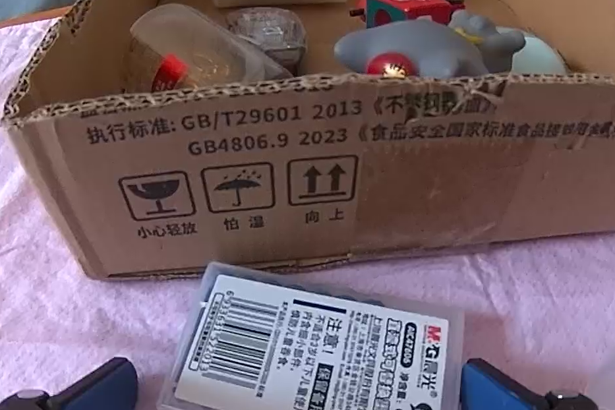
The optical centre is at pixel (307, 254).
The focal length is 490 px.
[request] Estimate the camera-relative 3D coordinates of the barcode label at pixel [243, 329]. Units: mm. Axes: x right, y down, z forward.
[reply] (-17, 25, 149)
